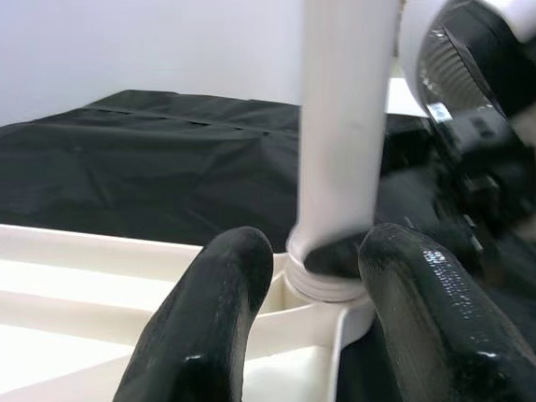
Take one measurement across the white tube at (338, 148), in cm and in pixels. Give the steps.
Physical size ≈ 3.6 cm
Opposite edges: (301, 146), (381, 152)
Size in pixels = √((381 − 301)² + (152 − 146)²) = 80 px
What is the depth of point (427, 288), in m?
0.07
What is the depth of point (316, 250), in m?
0.18
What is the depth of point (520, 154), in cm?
16.1
